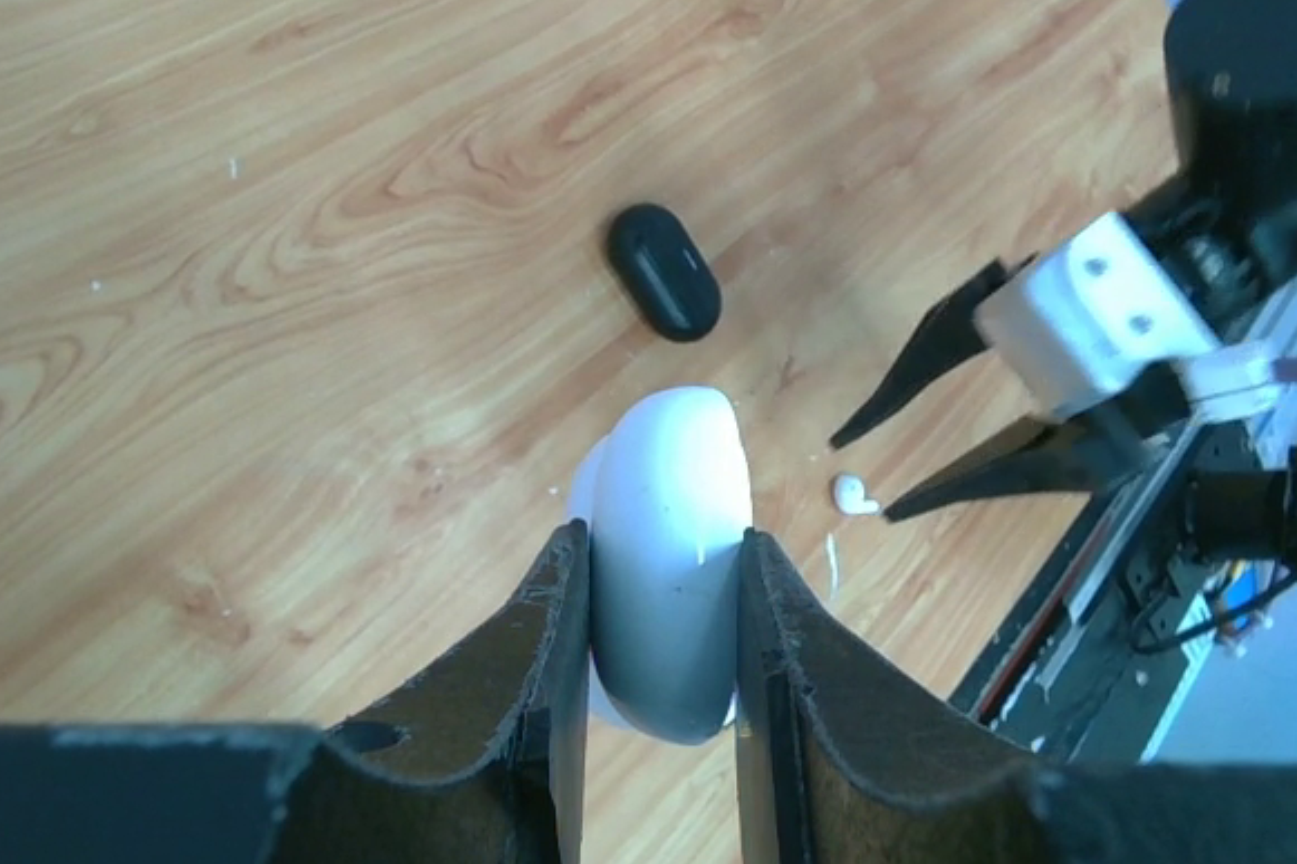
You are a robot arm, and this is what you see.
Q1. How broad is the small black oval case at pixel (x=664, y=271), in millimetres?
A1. ~36 mm.

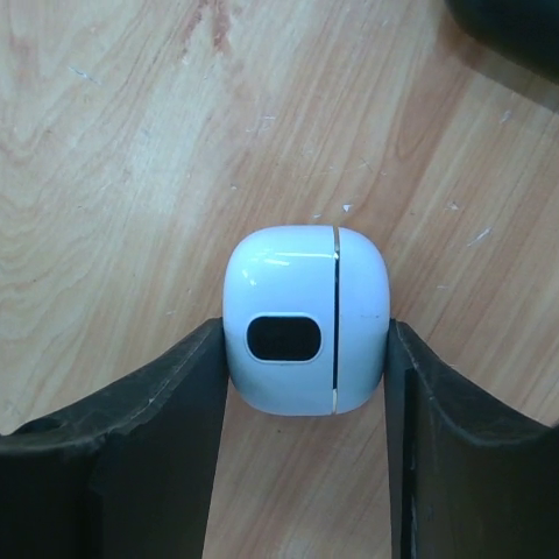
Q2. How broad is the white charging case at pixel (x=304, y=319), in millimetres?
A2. ~43 mm.

